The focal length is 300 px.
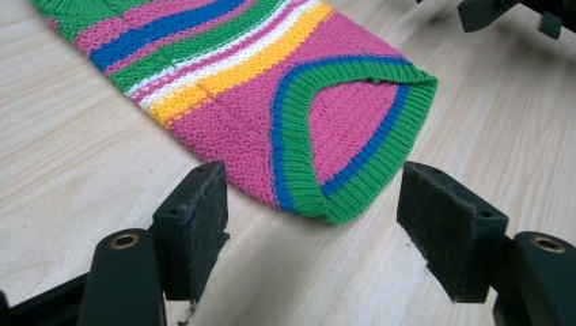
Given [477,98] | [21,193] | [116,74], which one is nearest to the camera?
[21,193]

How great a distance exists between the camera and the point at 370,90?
0.201 meters

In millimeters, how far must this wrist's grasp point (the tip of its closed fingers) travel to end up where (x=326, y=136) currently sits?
66

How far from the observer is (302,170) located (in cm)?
15.4

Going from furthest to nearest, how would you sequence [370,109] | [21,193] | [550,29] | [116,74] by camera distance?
[550,29] > [370,109] > [116,74] > [21,193]

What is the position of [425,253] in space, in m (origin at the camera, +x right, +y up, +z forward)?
(0.040, -0.026, 0.086)

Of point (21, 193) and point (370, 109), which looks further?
point (370, 109)

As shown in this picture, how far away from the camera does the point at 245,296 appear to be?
0.124m

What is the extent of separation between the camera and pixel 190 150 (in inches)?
6.05

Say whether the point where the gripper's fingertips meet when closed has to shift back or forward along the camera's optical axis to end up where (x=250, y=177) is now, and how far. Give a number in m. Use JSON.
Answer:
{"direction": "forward", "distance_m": 0.032}

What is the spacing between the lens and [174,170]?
0.146 metres

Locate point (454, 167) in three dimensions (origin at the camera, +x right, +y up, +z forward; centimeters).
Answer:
(10.5, -0.3, 18.5)

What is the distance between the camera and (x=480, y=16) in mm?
188

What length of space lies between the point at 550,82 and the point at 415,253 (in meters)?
0.232

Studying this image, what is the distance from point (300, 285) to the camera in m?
0.131

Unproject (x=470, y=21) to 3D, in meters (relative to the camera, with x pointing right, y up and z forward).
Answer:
(0.120, 0.094, 0.192)

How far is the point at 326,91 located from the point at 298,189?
77mm

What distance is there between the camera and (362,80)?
0.204 meters

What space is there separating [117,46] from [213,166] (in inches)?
4.97

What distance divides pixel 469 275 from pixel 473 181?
0.134 metres

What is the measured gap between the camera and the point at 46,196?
5.03 inches

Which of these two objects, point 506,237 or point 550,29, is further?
point 550,29

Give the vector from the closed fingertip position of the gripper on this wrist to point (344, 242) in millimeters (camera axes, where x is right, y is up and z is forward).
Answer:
(18, -32, 32)

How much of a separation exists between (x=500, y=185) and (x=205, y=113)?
0.185 m

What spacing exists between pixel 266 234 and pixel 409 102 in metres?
0.134

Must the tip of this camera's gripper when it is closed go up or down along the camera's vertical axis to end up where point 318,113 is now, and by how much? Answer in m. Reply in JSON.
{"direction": "up", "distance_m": 0.038}
